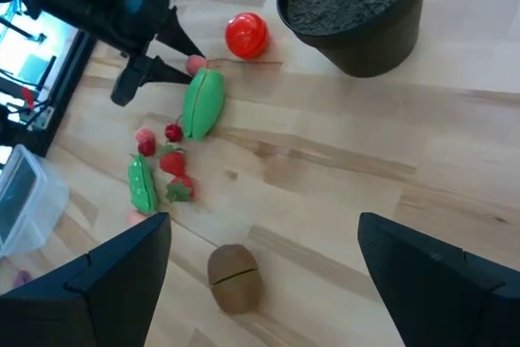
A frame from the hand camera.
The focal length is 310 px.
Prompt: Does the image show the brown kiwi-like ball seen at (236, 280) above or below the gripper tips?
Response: below

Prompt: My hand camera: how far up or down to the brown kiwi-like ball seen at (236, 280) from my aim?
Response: 5.3 in down

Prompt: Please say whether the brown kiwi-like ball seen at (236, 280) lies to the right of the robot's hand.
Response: nope

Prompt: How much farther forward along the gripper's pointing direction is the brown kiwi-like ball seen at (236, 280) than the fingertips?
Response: roughly 5.3 in

